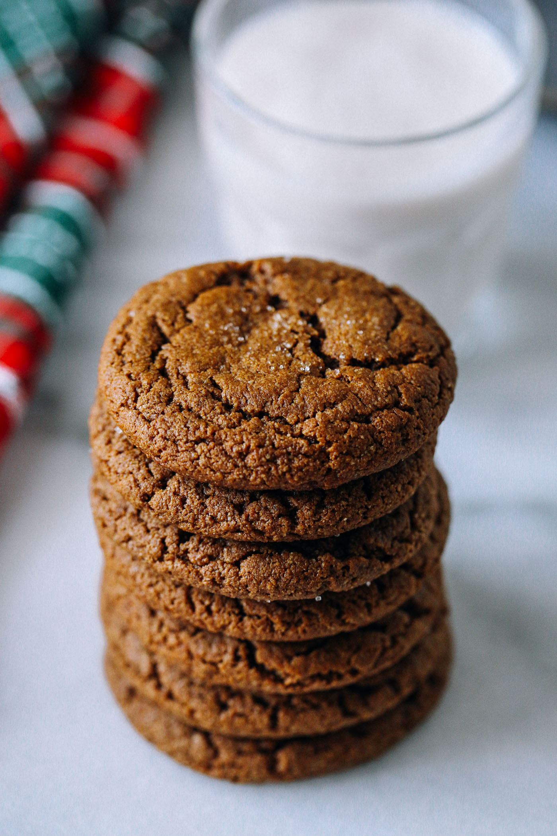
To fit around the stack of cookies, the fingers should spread 7.7 cm.
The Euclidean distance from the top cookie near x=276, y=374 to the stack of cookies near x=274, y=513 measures 3.0 cm.
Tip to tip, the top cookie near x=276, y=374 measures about 7.6 cm.
